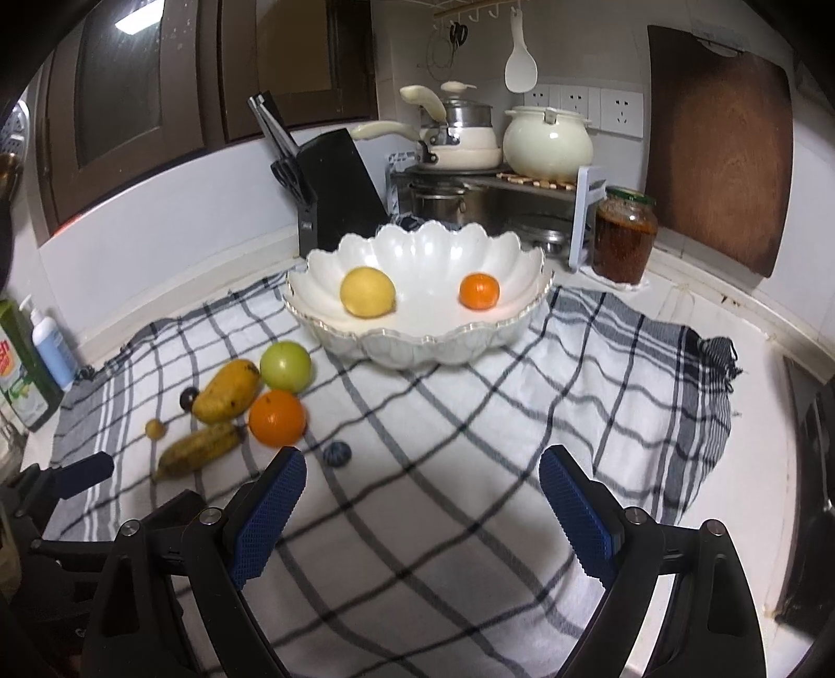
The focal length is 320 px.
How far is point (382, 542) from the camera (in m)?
0.174
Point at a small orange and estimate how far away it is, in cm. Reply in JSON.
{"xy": [479, 291], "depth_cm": 34.0}
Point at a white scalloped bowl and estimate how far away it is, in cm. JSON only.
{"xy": [501, 329], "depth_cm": 24.5}
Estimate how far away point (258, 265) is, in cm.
53.5
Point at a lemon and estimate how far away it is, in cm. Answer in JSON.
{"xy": [367, 291], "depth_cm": 32.9}
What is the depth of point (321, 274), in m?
0.377
